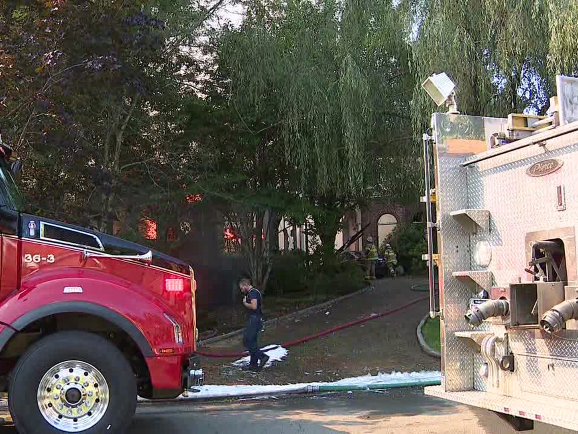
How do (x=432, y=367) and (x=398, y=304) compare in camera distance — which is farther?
(x=398, y=304)

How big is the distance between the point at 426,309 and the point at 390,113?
439cm

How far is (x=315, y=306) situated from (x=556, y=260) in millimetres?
10778

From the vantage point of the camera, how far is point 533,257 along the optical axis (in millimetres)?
5465

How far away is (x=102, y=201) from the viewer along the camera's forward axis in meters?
11.0

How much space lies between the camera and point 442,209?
6.30 metres

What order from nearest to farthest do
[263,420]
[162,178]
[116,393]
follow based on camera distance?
[116,393], [263,420], [162,178]

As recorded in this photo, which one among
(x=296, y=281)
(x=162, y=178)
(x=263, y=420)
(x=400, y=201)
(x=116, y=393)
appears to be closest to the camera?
(x=116, y=393)

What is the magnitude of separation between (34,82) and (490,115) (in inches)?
305

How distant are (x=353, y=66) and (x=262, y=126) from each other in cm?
229

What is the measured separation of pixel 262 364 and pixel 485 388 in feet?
16.8

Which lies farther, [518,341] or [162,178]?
[162,178]

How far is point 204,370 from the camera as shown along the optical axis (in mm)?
10392

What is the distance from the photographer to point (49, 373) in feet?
18.1

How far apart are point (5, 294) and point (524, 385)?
14.8ft

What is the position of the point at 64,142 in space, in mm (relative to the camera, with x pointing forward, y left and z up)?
(9658, 3329, 1110)

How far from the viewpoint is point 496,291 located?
591cm

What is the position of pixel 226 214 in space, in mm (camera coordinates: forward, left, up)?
(15112, 1424, 60)

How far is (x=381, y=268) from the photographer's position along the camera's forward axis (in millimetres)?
24071

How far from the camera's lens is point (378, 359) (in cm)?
1088

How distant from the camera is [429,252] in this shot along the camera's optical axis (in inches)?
250

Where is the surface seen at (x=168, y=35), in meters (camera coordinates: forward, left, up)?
(12.35, 2.27, 3.40)

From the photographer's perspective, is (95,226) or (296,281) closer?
(95,226)
